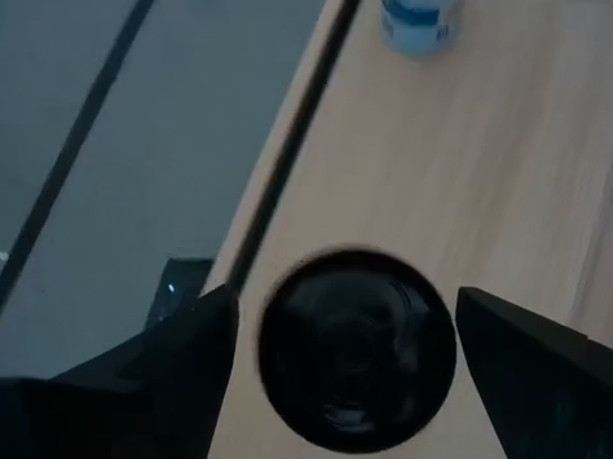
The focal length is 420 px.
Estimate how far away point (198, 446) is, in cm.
7.5
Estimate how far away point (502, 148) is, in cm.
27.5
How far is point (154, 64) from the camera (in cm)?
142.5
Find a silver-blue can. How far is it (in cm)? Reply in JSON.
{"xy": [419, 21], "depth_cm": 26.6}
